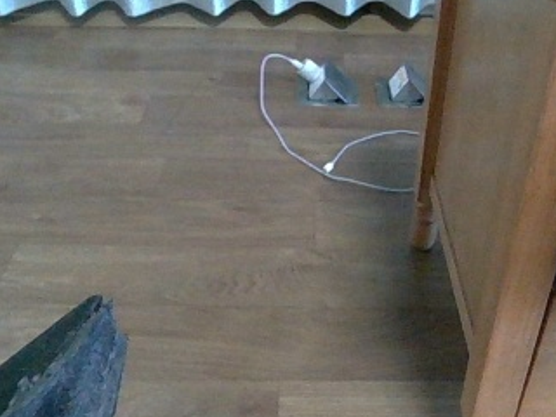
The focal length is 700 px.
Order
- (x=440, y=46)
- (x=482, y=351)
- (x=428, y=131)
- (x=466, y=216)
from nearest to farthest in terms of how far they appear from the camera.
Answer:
(x=482, y=351)
(x=466, y=216)
(x=440, y=46)
(x=428, y=131)

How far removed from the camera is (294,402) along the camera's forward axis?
75.6 cm

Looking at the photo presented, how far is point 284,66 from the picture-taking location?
149.0cm

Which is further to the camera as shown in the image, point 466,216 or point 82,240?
point 82,240

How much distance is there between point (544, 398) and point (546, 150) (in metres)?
0.251

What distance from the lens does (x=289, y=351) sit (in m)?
0.819

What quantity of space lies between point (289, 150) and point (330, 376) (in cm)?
50.3

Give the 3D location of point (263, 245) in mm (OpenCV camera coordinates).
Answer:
(-19, 52, 983)

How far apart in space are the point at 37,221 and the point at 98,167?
0.154 metres

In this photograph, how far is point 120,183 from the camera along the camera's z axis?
1.120m

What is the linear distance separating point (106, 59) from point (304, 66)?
442 millimetres

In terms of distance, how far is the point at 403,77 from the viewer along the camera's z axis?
136.0 centimetres

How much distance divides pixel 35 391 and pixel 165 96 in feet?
4.357

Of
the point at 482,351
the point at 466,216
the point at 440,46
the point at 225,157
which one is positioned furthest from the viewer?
the point at 225,157

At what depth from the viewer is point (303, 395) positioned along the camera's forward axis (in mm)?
764

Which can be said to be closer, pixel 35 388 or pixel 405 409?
pixel 35 388

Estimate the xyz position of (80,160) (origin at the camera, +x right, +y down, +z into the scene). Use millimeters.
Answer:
(-326, -80, 1177)

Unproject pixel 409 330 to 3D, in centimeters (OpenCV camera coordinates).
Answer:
(16.0, 14.8, 83.7)

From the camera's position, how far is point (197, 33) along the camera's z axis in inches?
64.80

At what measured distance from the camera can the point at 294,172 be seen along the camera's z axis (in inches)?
44.70

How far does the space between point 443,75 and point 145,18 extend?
3.679 feet

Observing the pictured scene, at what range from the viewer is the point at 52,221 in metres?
1.041

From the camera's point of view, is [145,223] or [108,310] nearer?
[108,310]
